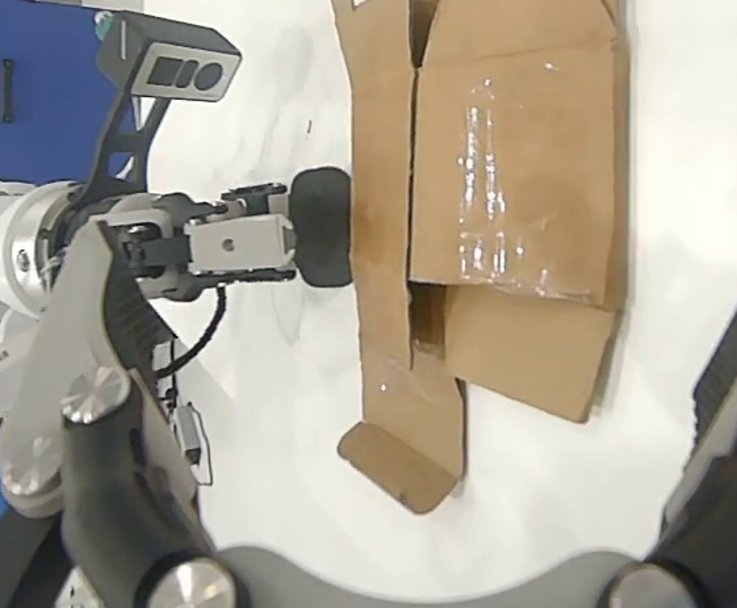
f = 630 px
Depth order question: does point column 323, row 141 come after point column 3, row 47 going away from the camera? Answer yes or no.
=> No
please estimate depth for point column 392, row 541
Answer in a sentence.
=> Seen from the camera, point column 392, row 541 lies at a depth of 12 in.
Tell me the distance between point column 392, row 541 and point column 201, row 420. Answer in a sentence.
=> The distance from point column 392, row 541 to point column 201, row 420 is 12 in.
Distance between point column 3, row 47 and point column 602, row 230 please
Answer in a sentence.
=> distance from point column 3, row 47 to point column 602, row 230 is roughly 61 in
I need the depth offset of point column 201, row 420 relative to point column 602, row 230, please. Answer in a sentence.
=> The distance from the camera to point column 201, row 420 minus the distance to point column 602, row 230 comes out to 15 in.
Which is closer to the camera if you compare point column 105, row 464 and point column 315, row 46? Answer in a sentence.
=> Of the two, point column 105, row 464 and point column 315, row 46, the one nearest the camera is point column 105, row 464.
